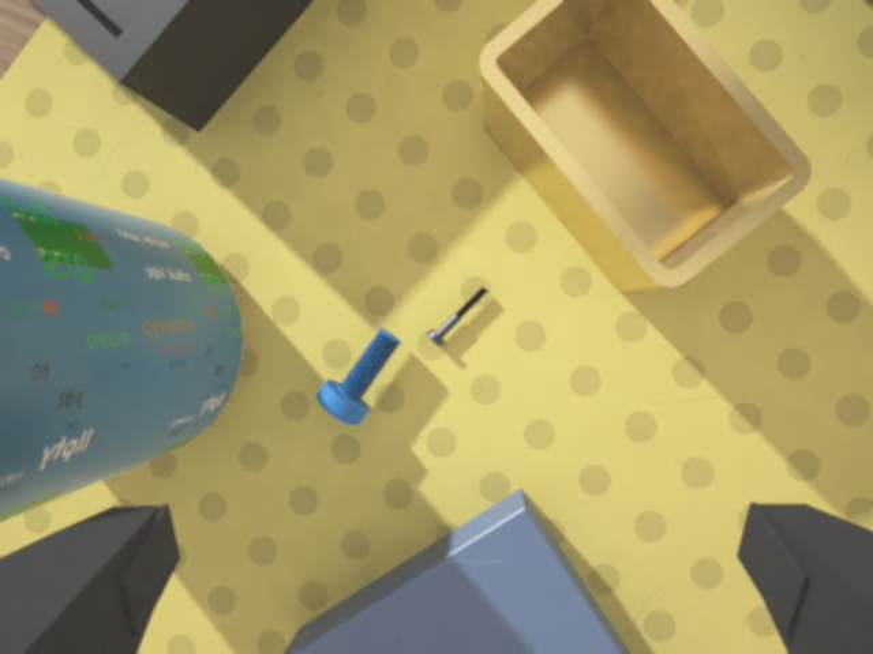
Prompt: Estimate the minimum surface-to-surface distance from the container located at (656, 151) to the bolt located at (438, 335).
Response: approx. 2.9 cm

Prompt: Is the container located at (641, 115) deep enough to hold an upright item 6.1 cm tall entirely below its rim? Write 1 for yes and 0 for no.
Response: 0

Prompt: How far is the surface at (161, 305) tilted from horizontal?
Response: approx. 90 deg

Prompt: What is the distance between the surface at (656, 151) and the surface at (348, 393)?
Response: approx. 11.1 cm

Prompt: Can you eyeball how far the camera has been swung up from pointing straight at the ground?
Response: approx. 5 deg

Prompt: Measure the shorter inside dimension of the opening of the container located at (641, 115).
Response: approx. 3.5 cm

